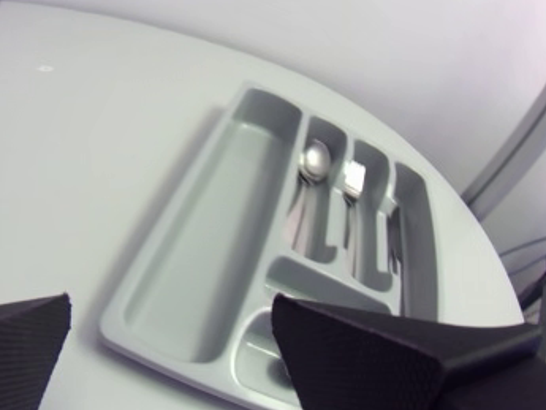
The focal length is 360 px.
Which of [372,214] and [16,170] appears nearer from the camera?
[16,170]

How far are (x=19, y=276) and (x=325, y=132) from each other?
15.13 inches

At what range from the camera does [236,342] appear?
229 millimetres

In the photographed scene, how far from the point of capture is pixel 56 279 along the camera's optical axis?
23.3cm

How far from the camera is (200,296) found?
0.28 m

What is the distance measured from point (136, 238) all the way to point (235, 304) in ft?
0.34

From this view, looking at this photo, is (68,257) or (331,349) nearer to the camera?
(331,349)

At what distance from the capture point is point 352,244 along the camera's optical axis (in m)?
0.40

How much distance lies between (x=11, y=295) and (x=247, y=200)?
24.6cm

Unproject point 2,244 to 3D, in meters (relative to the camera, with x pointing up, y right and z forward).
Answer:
(-0.032, -0.213, 0.226)

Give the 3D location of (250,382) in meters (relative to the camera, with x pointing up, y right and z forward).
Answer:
(-0.132, -0.010, 0.247)

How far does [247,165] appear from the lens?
41.7 cm

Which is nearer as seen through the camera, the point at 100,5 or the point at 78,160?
the point at 78,160

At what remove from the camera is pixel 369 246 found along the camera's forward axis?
394 millimetres

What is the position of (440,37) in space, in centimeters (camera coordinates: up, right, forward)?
(34.1, 37.7, 64.5)

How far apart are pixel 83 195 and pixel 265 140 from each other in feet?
0.82

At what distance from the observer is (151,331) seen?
24.1cm

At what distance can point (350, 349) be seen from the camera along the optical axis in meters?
0.07

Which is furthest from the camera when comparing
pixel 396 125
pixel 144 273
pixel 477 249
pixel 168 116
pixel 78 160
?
pixel 396 125

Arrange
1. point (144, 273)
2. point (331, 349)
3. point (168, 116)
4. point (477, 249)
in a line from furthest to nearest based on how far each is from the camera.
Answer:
point (477, 249), point (168, 116), point (144, 273), point (331, 349)

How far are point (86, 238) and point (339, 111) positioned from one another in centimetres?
50.2

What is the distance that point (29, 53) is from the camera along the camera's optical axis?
414 millimetres

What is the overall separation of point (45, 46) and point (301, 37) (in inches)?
18.59
